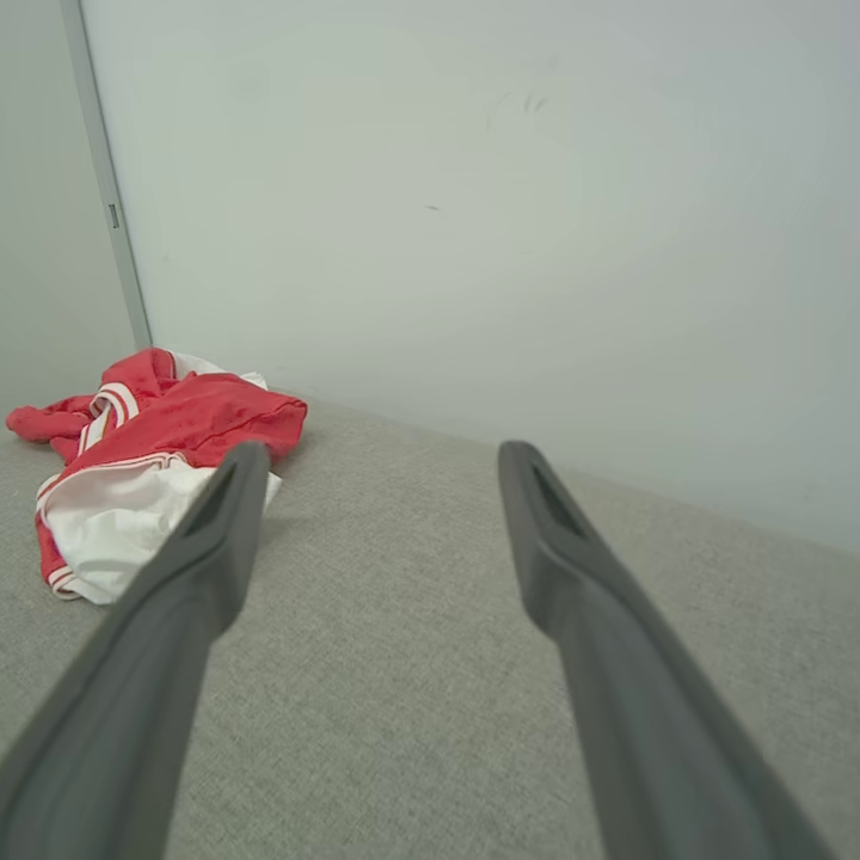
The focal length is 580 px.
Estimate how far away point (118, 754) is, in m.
0.059
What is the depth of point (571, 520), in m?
0.087
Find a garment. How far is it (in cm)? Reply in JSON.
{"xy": [154, 454], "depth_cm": 35.0}
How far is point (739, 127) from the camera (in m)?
0.431
